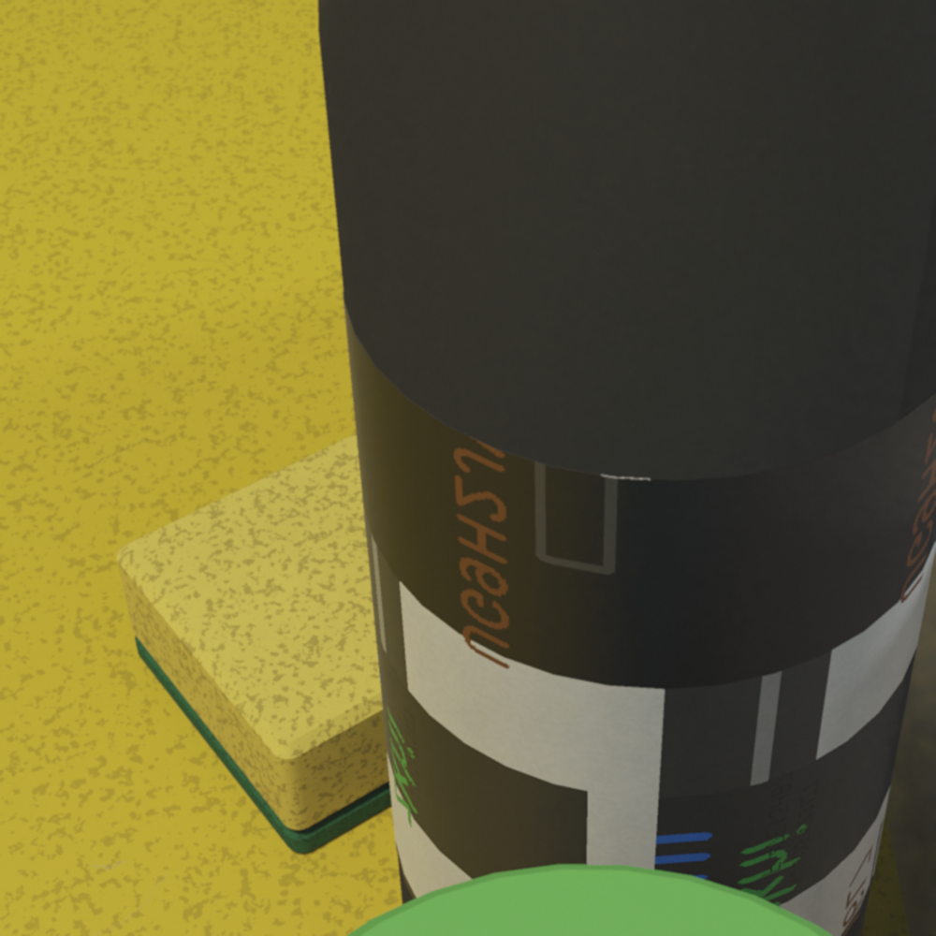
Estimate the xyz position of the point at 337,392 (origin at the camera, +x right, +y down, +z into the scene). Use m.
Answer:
(-0.030, -0.017, 0.447)

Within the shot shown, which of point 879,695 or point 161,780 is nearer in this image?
point 879,695

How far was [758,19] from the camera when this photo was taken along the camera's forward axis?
177mm

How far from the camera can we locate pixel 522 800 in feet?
0.828

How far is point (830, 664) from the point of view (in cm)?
23.6

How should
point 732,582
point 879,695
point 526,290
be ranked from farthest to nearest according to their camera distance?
point 879,695 → point 732,582 → point 526,290

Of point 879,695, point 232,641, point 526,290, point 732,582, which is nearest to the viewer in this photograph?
point 526,290

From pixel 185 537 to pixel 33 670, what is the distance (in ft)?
0.150

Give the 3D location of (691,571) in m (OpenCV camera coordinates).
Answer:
(0.025, 0.011, 0.217)

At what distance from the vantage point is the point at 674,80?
178 mm

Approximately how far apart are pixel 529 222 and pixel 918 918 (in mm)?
188

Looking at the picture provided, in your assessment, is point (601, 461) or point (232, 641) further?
point (232, 641)

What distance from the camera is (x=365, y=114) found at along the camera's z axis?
0.197 metres

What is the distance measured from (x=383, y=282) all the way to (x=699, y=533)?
0.044 m

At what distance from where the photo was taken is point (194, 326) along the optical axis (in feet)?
1.529

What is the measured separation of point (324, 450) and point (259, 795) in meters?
0.071

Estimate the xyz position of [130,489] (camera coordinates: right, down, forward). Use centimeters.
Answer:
(-7.4, 0.5, 42.6)

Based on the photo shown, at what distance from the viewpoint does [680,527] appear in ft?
0.694

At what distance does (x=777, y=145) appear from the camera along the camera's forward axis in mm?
181

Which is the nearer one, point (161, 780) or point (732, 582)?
point (732, 582)

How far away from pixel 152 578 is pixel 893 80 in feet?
0.703

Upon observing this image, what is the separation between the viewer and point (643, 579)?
218 mm

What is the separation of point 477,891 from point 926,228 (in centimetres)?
7.8
